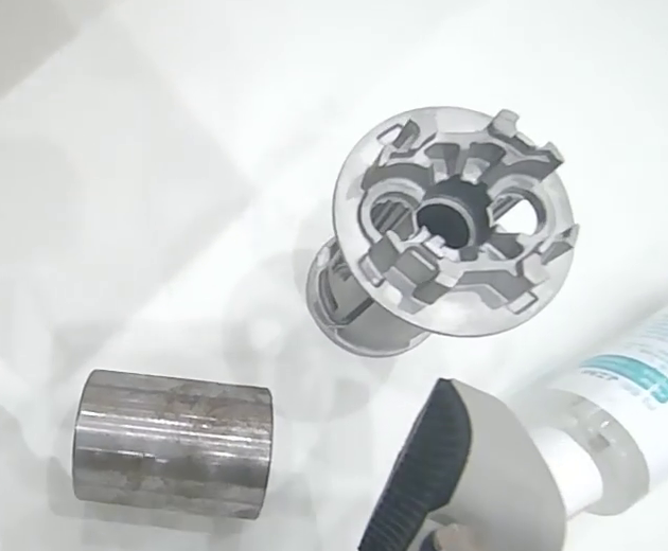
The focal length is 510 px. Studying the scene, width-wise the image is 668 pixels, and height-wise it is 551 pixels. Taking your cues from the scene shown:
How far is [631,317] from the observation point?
0.208 m

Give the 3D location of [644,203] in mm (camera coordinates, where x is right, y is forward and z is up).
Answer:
(112, 225, 24)

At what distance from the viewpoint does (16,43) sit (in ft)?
0.603

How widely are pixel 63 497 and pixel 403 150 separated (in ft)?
0.455

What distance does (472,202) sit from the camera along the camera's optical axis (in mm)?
142

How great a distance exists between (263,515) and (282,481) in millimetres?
12

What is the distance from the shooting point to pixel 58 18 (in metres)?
0.191

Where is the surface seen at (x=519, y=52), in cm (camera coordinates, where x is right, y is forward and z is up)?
(6.9, 23.3, 8.4)

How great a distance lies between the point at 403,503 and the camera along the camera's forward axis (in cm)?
9.2

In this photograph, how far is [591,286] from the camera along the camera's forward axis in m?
0.208

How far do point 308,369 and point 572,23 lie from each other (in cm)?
18.0

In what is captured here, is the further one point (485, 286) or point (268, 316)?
point (268, 316)

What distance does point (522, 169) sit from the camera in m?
0.142

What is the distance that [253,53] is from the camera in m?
0.205

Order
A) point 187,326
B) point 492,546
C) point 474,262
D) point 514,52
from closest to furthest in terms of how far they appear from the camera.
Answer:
point 492,546, point 474,262, point 187,326, point 514,52

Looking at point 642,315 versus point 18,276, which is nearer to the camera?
point 18,276

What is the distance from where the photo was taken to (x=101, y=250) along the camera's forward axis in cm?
16.7

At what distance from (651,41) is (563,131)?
0.212ft

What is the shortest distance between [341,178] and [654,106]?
0.167m

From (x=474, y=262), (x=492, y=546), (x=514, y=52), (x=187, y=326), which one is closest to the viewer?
(x=492, y=546)

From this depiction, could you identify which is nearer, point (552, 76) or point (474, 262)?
point (474, 262)

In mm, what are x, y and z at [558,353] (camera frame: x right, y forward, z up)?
(75, 196, -29)

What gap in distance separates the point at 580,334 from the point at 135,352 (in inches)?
6.03
